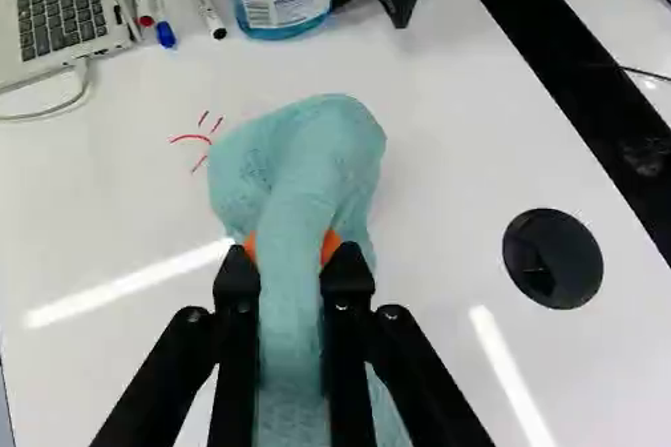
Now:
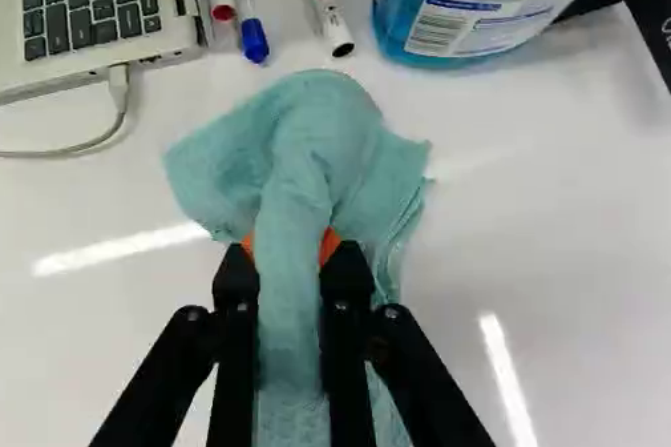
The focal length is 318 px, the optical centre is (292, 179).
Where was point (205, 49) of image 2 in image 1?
[135, 43]
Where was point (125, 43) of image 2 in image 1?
[85, 44]
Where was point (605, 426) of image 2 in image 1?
[391, 225]
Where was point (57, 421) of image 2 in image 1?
[48, 270]
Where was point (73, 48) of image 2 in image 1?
[52, 50]
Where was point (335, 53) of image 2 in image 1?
[215, 36]
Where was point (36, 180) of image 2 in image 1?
[31, 131]
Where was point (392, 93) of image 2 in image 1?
[253, 55]
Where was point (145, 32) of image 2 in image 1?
[97, 36]
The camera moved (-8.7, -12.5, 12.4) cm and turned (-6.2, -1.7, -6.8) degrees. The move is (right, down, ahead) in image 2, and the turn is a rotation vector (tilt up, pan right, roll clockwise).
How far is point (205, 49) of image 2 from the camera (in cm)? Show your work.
Same point in image 1: (135, 43)
Lens distortion: small
Without the rotation = (135, 43) rotated by (6.2, 1.7, 6.8) degrees = (158, -16)
Shift in y = -16 − 49 = -65 px
Pixels from centre = -16 − 179 = -195 px
Depth = (focal length × move down − pixels from centre × move ahead) / shift = (318 × (-12.5) − (-195) × 12.4) / (-65) = (-3975 − (-2418)) / (-65) = -1557 / (-65) = 24.0 cm
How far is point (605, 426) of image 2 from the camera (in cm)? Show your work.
Same point in image 1: (391, 225)
Lens distortion: too large to triangulate
Depth ≈ 18.1 cm
